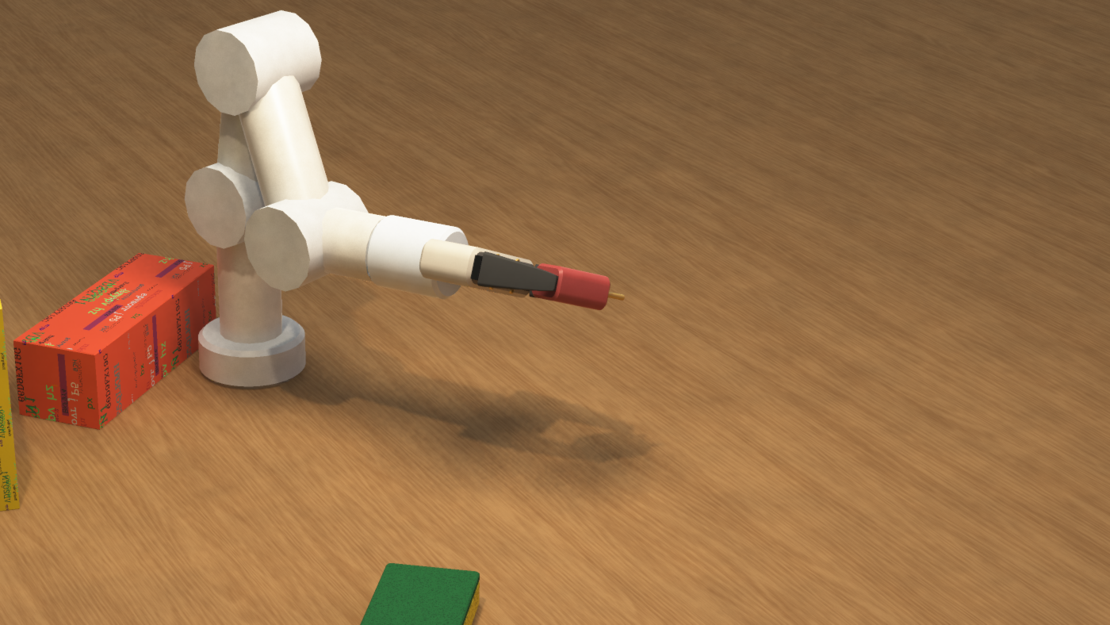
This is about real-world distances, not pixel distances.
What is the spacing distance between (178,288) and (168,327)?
3.7 centimetres

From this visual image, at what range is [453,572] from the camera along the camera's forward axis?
1.457m

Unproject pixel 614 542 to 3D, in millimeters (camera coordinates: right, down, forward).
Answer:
(43, 169, 1551)

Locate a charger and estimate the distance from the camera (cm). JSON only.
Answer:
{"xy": [578, 288], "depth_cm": 154.6}

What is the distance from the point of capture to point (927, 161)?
234.5cm

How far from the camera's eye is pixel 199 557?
1517mm

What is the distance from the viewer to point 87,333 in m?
1.706

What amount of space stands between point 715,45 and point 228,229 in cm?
116.2

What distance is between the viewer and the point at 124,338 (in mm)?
1712

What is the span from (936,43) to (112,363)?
143.3 centimetres

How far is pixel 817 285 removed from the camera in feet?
6.596

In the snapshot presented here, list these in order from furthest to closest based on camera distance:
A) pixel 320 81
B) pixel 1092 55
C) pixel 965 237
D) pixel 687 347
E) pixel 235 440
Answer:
pixel 1092 55
pixel 320 81
pixel 965 237
pixel 687 347
pixel 235 440

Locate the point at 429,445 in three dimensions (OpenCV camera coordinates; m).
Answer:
(-0.101, 0.106, 1.687)

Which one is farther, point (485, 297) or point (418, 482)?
point (485, 297)

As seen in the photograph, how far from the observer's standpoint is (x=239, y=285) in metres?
1.753

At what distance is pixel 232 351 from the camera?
1760 mm

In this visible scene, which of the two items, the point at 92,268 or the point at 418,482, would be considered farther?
the point at 92,268

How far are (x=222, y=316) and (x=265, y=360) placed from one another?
0.180 feet
